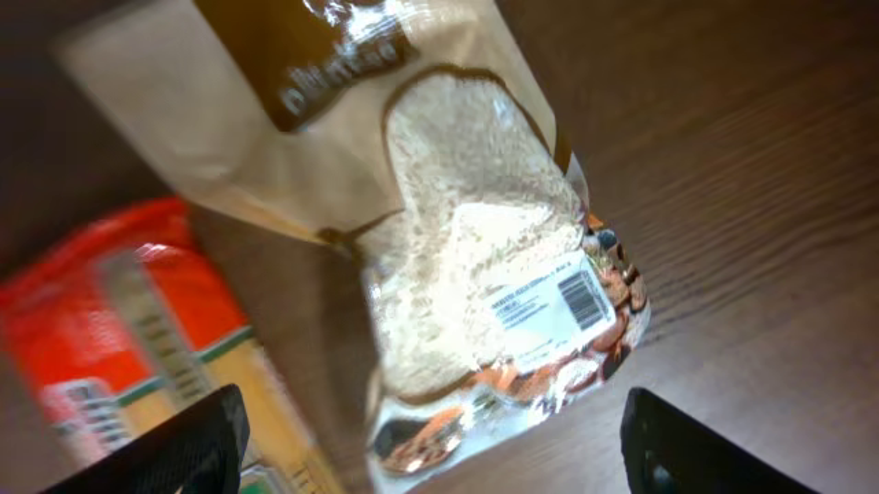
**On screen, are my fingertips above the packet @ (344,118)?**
No.

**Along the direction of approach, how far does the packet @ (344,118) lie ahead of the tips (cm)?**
10.5 centimeters.

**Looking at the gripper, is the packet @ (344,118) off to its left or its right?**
Left.

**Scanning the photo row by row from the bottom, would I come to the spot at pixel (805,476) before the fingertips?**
Yes.

